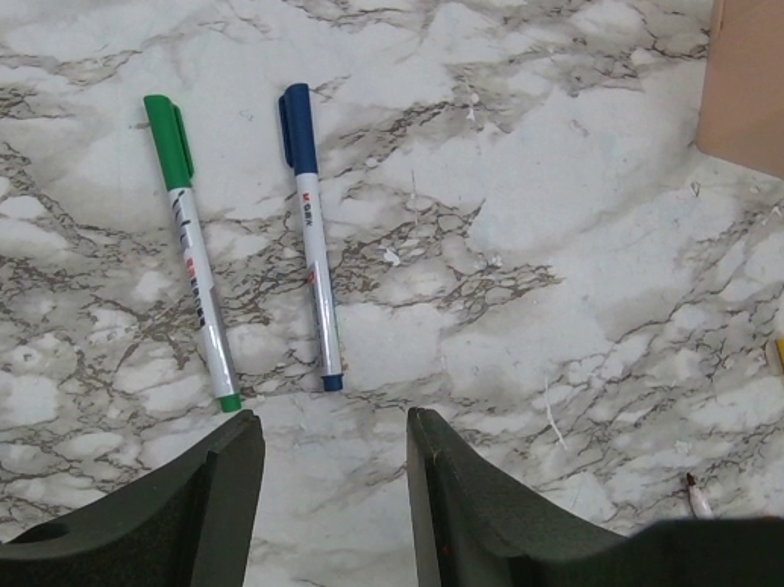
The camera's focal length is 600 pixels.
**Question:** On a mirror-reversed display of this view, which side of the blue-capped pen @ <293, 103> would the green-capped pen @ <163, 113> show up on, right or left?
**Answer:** right

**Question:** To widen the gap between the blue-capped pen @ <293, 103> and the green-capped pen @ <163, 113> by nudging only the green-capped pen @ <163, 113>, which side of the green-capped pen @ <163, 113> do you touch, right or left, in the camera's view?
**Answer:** right

